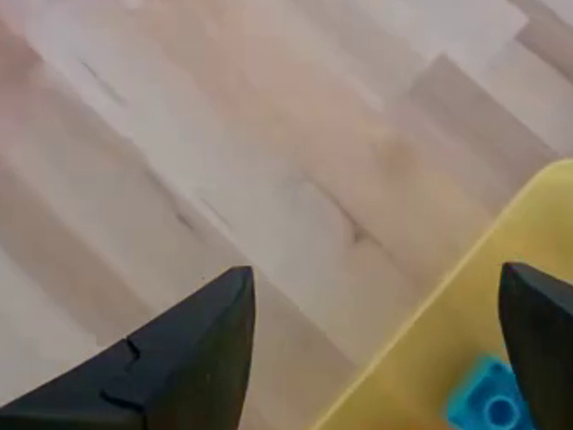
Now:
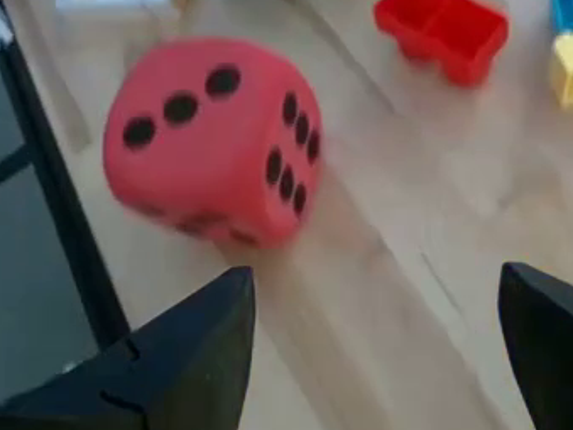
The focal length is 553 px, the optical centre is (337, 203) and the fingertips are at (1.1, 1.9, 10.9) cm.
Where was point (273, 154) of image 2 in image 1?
out of view
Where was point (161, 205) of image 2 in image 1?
out of view
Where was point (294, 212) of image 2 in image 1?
out of view
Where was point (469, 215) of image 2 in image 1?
[120, 11]
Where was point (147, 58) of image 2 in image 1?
out of view
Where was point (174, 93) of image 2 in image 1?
out of view
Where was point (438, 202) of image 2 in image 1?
[88, 4]
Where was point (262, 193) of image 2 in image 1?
out of view
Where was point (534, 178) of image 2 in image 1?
out of view
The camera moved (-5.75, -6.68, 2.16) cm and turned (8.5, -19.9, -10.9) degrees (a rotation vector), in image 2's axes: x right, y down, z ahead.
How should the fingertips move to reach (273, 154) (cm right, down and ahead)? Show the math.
Same point in image 1: out of view, so can't triangulate
Estimated depth ≈ 24.0 cm
Right of the camera = (x − centre x) × depth / focal length = (273 − 337) × 24.0 / 553 = -2.8 cm
Down from the camera = (y − centre y) × depth / focal length = (154 − 203) × 24.0 / 553 = -2.1 cm
Offset = (right, down, depth) − fingertips = (-2.8, -2.1, 24.0) − (1.1, 1.9, 10.9) = (-3.9, -4.0, 13.1) cm
Would the fingertips close on that exact spot? no
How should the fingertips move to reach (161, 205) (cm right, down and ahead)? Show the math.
Same point in image 1: out of view, so can't triangulate
Estimated depth ≈ 23.4 cm
Right of the camera = (x − centre x) × depth / focal length = (161 − 337) × 23.4 / 553 = -7.4 cm
Down from the camera = (y − centre y) × depth / focal length = (205 − 203) × 23.4 / 553 = 0.1 cm
Offset = (right, down, depth) − fingertips = (-7.4, 0.1, 23.4) − (1.1, 1.9, 10.9) = (-8.5, -1.8, 12.5) cm
Would the fingertips close on that exact spot? no
